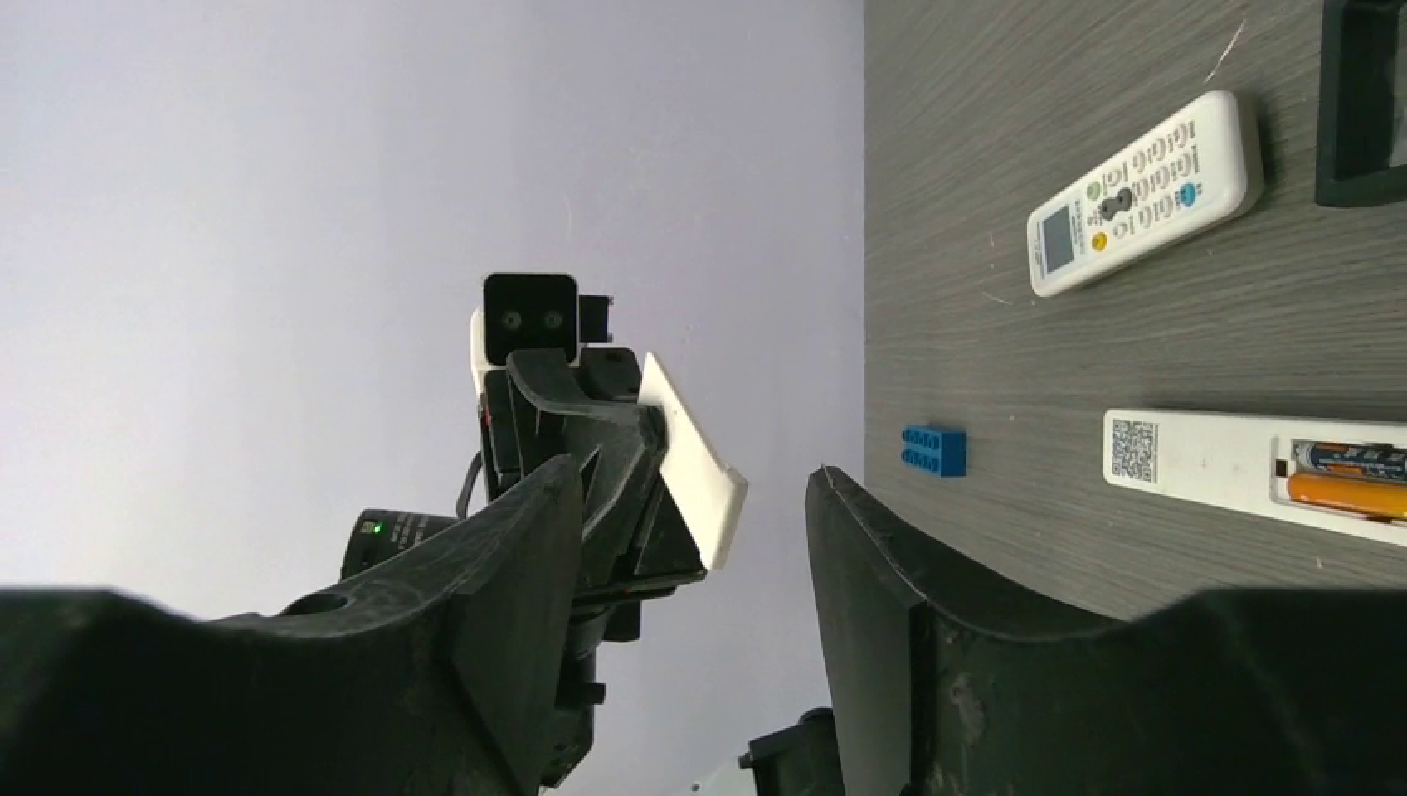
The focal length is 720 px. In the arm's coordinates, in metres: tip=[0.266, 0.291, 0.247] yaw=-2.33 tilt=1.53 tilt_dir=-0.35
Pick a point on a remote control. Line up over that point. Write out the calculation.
Remote control: pixel (1226, 461)
Spot straight below the gripper: right of the picture
Gap right in the picture ≈ -0.094 m
Gap up in the picture ≈ 0.028 m
Picture right, in the arm's axes = (cos(yaw), sin(yaw)) = (cos(-2.33), sin(-2.33)) = (-0.688, -0.725)
Picture up, in the arm's axes = (-sin(yaw), cos(yaw)) = (0.725, -0.688)
Move = gap right × picture right + gap up × picture up = -0.094 × (-0.688, -0.725) + 0.028 × (0.725, -0.688) = (0.085, 0.049) m
Goal = tip + move = (0.266, 0.291) + (0.085, 0.049) = (0.351, 0.340) m
Distance to move = √(0.085² + 0.049²) = 0.098 m
Already lined up (within 0.02 m)? 0.098 ≥ 0.02, so no
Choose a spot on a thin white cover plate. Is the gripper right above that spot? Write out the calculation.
Thin white cover plate: pixel (697, 461)
Spot straight below the gripper: right of the picture
Gap right in the picture ≈ -0.022 m
Gap up in the picture ≈ 0.008 m
Picture right, in the arm's axes = (cos(yaw), sin(yaw)) = (cos(-2.33), sin(-2.33)) = (-0.688, -0.725)
Picture up, in the arm's axes = (-sin(yaw), cos(yaw)) = (0.725, -0.688)
Move = gap right × picture right + gap up × picture up = -0.022 × (-0.688, -0.725) + 0.008 × (0.725, -0.688) = (0.021, 0.010) m
Goal = tip + move = (0.266, 0.291) + (0.021, 0.010) = (0.287, 0.301) m
Distance to move = √(0.021² + 0.010²) = 0.023 m
Lined up (within 0.02 m)? 0.023 ≥ 0.02, so no
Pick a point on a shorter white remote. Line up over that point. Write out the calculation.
Shorter white remote: pixel (1142, 193)
Spot straight below the gripper: right of the picture
Gap right in the picture ≈ -0.103 m
Gap up in the picture ≈ 0.146 m
Picture right, in the arm's axes = (cos(yaw), sin(yaw)) = (cos(-2.33), sin(-2.33)) = (-0.688, -0.725)
Picture up, in the arm's axes = (-sin(yaw), cos(yaw)) = (0.725, -0.688)
Move = gap right × picture right + gap up × picture up = -0.103 × (-0.688, -0.725) + 0.146 × (0.725, -0.688) = (0.177, -0.026) m
Goal = tip + move = (0.266, 0.291) + (0.177, -0.026) = (0.443, 0.265) m
Distance to move = √(0.177² + (-0.026)²) = 0.179 m
Already lined up (within 0.02 m)? 0.179 ≥ 0.02, so no
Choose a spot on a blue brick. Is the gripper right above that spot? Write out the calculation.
Blue brick: pixel (933, 451)
Spot straight below the gripper: right of the picture
Gap right in the picture ≈ -0.344 m
Gap up in the picture ≈ 0.083 m
Picture right, in the arm's axes = (cos(yaw), sin(yaw)) = (cos(-2.33), sin(-2.33)) = (-0.688, -0.725)
Picture up, in the arm's axes = (-sin(yaw), cos(yaw)) = (0.725, -0.688)
Move = gap right × picture right + gap up × picture up = -0.344 × (-0.688, -0.725) + 0.083 × (0.725, -0.688) = (0.297, 0.192) m
Goal = tip + move = (0.266, 0.291) + (0.297, 0.192) = (0.563, 0.483) m
Distance to move = √(0.297² + 0.192²) = 0.354 m
Lined up (within 0.02 m)? 0.354 ≥ 0.02, so no
